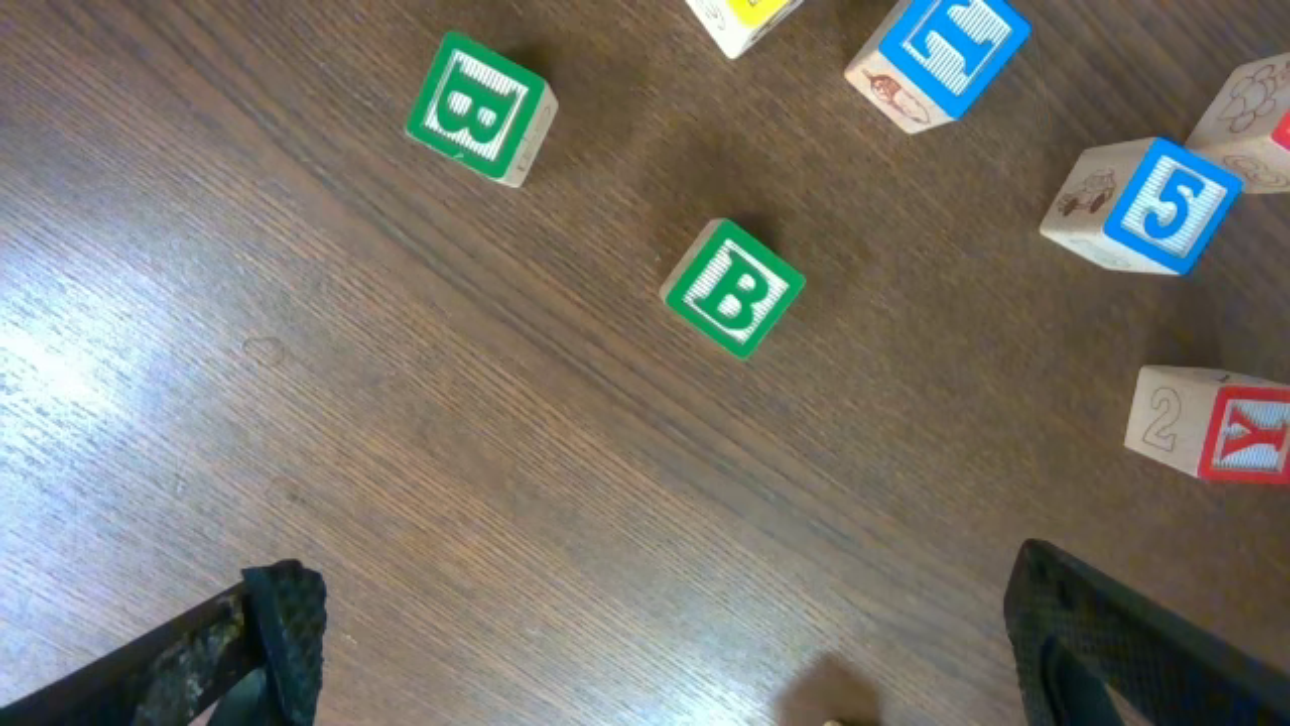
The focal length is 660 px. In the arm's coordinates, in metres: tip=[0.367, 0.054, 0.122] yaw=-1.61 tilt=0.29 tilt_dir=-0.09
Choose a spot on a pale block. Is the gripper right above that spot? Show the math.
Pale block: pixel (1212, 414)
Where the gripper would land: (637, 397)
Error right in the image ≈ 0.176 m
Error up in the image ≈ 0.003 m
Image right, in the arm's axes = (cos(yaw), sin(yaw)) = (cos(-1.61), sin(-1.61)) = (-0.039, -0.999)
Image up, in the arm's axes = (-sin(yaw), cos(yaw)) = (0.999, -0.039)
Move = error right · image right + error up · image up = 0.176 · (-0.039, -0.999) + 0.003 · (0.999, -0.039) = (-0.004, -0.176) m
New position = tip + move = (0.367, 0.054) + (-0.004, -0.176) = (0.363, -0.122) m
Length of the move = √((-0.004)² + (-0.176)²) = 0.176 m
Lined up (within 0.02 m)? 0.176 ≥ 0.02, so no
